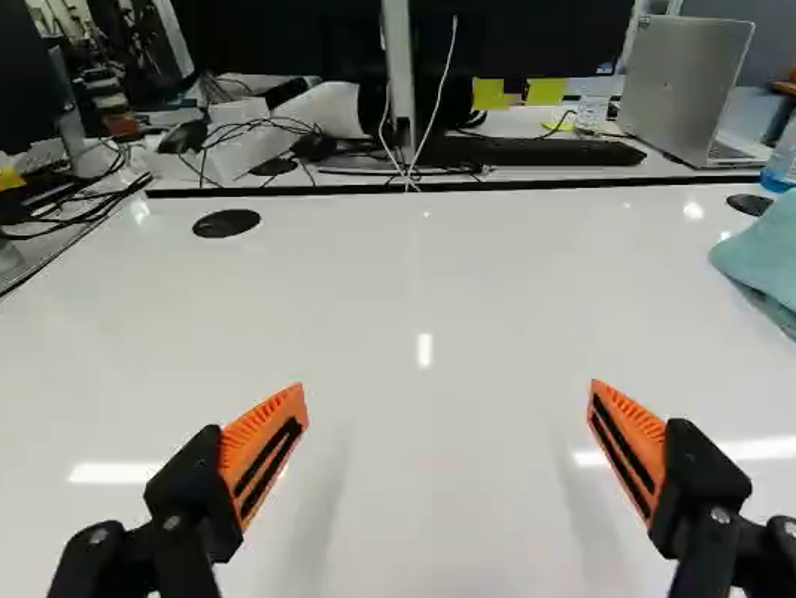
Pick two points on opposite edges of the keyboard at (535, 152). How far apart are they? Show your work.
True size ≈ 43.4 cm
Edges: (422, 152), (644, 152)
Size in pixels = 644 − 422 = 222 px
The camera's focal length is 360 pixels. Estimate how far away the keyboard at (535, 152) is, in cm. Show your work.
Depth = focal length × true size ÷ size in pixels = 360 × 43.4 ÷ 222 = 70.4 cm
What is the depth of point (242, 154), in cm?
59.5
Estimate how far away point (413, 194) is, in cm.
60.3
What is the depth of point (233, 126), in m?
0.60
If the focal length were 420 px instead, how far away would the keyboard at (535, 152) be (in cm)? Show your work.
Depth = focal length × true size ÷ size in pixels = 420 × 43.4 ÷ 222 = 82.1 cm
